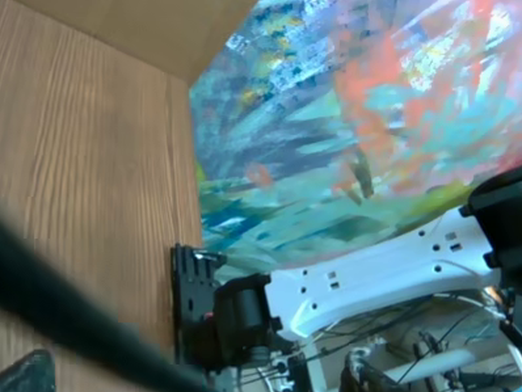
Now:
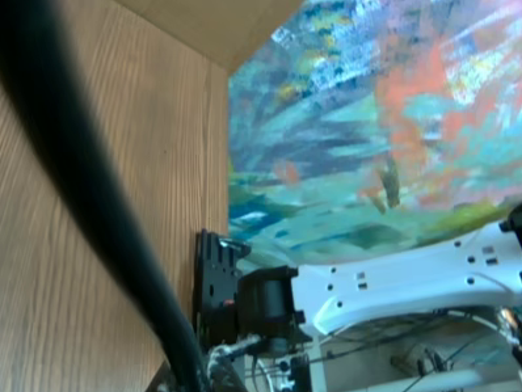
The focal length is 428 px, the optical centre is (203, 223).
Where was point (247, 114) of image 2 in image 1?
[212, 123]
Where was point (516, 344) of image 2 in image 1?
[502, 318]
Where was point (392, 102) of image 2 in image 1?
[353, 96]
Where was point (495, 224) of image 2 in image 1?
[455, 210]
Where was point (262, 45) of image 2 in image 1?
[219, 53]
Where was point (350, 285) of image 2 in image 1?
[323, 285]
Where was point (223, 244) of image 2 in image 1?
[198, 256]
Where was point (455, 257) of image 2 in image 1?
[421, 246]
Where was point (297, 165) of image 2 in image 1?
[268, 167]
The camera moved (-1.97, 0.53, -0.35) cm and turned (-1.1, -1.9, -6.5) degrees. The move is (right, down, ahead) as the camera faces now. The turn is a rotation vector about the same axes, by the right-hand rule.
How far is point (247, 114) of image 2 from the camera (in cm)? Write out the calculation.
Same point in image 1: (212, 123)
Lens distortion: small
With the camera's turn undone = (212, 123) rotated by (1.1, 1.9, 6.5) degrees = (238, 117)
Parallax in x = 238 − 247 = -9 px, too small to triangulate
Depth by eye ≈ 99.3 cm
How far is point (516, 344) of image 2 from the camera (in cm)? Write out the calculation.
Same point in image 1: (502, 318)
Lens distortion: small
With the camera's turn undone = (502, 318) rotated by (1.1, 1.9, 6.5) degrees = (509, 346)
Parallax in x = 509 − 516 = -7 px, too small to triangulate
Depth by eye ≈ 111.9 cm
